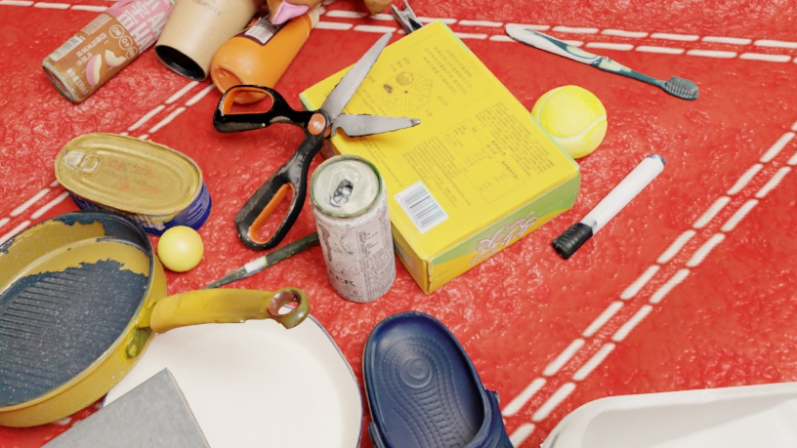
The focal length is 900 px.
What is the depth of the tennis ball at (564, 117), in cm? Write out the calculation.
Endpoints: (544, 93), (599, 144)
True span ~ 6.7 cm
Span in pixels = sqrt((599 - 544)**2 + (144 - 93)**2) = 75 px
Depth = focal length * true span / span in pixels = 900 * 6.7 / 75 = 80.4 cm
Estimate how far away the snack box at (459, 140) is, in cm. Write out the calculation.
Endpoints: (387, 46), (518, 240)
True span ~ 20.7 cm
Span in pixels = sqrt((518 - 387)**2 + (240 - 46)**2) = 234 px
Depth = focal length * true span / span in pixels = 900 * 20.7 / 234 = 79.6 cm
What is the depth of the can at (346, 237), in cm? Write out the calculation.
Endpoints: (341, 154), (363, 302)
True span ~ 11.9 cm
Span in pixels = sqrt((363 - 341)**2 + (302 - 154)**2) = 150 px
Depth = focal length * true span / span in pixels = 900 * 11.9 / 150 = 71.4 cm
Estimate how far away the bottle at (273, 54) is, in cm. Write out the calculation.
Endpoints: (215, 85), (323, 9)
True span ~ 13.3 cm
Span in pixels = sqrt((323 - 215)**2 + (85 - 9)**2) = 132 px
Depth = focal length * true span / span in pixels = 900 * 13.3 / 132 = 90.7 cm
